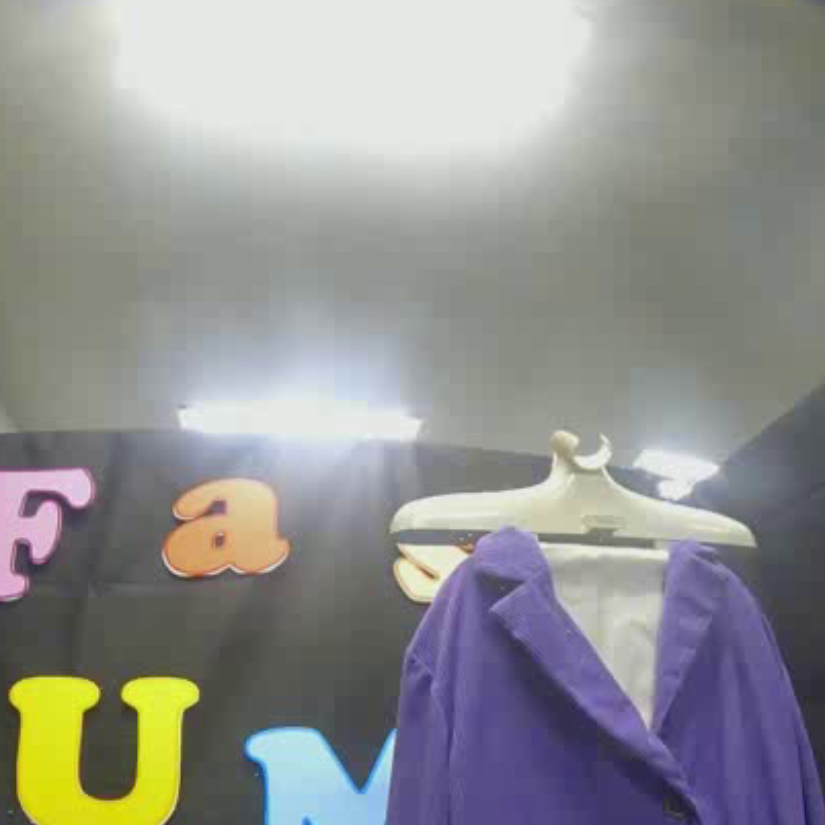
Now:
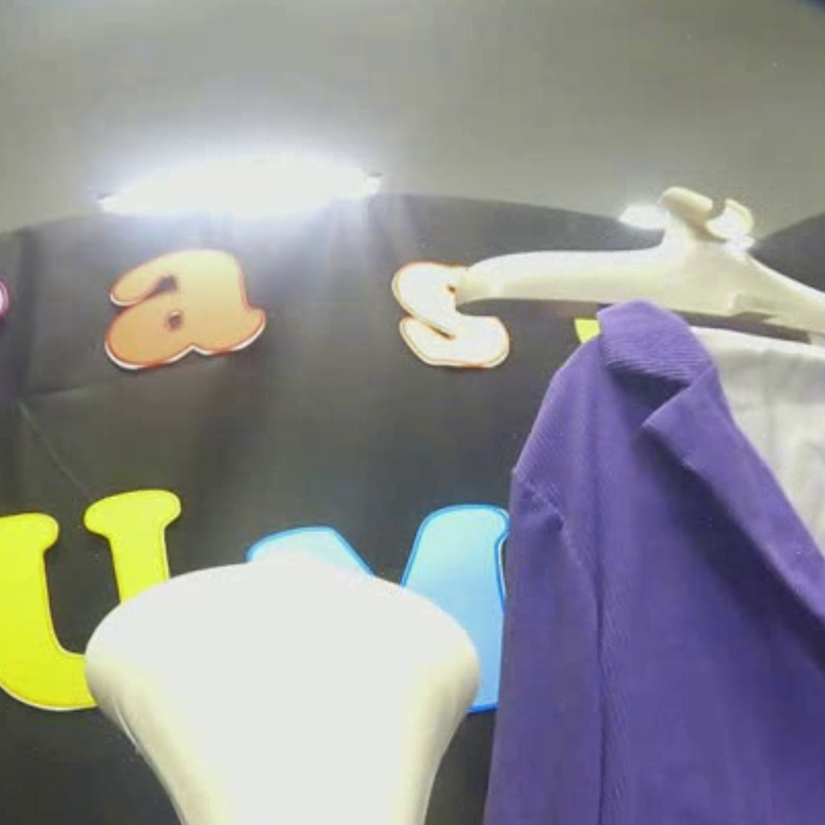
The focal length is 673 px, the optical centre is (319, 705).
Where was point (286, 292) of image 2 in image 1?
[309, 526]
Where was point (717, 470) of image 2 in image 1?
[535, 638]
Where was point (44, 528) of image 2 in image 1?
[87, 692]
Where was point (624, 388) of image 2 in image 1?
[484, 586]
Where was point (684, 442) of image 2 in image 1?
[513, 619]
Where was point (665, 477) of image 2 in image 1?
[506, 645]
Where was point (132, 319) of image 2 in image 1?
[186, 532]
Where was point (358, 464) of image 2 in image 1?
[345, 680]
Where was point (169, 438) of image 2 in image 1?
[200, 637]
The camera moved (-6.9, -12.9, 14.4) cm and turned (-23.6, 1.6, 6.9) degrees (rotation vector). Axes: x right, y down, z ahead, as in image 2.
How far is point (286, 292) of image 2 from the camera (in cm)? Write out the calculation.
Same point in image 1: (309, 526)
Lens distortion: too large to triangulate
Estimated depth ≈ 76.4 cm
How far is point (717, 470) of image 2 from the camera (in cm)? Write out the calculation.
Same point in image 1: (535, 638)
Lens distortion: too large to triangulate
Estimated depth ≈ 27.6 cm
